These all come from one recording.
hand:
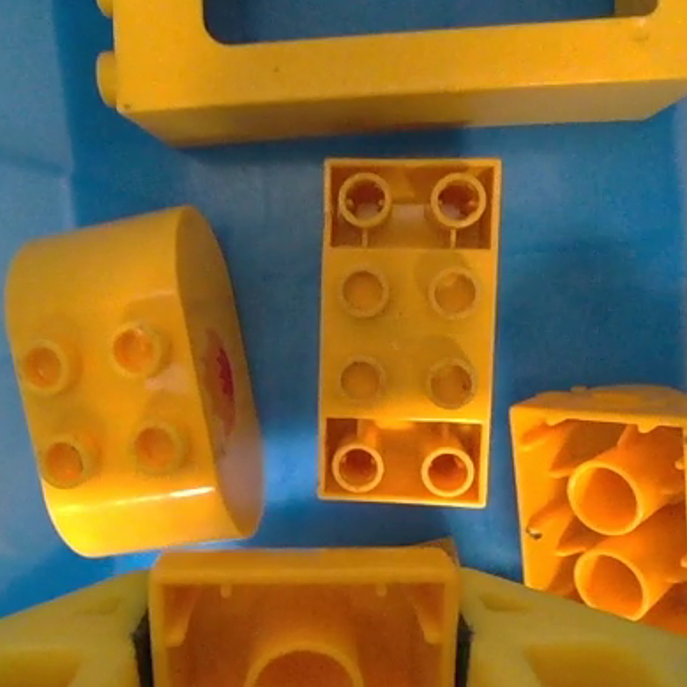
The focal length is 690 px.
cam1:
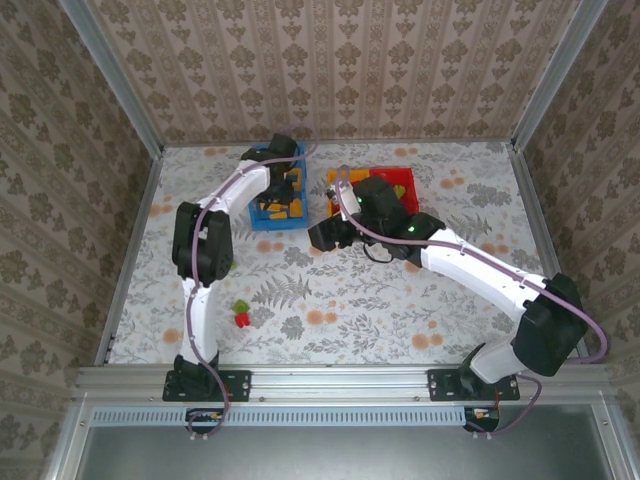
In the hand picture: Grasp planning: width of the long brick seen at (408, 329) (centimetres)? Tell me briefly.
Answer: Probably around 3.0 centimeters.
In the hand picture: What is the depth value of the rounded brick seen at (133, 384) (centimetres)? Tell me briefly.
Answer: The rounded brick seen at (133, 384) sits about 11.3 centimeters away.
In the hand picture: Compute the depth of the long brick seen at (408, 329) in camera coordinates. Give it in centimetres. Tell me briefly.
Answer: 12.4 centimeters or so.
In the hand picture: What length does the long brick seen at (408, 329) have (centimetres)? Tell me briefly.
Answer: Best guess, 6.2 centimeters.
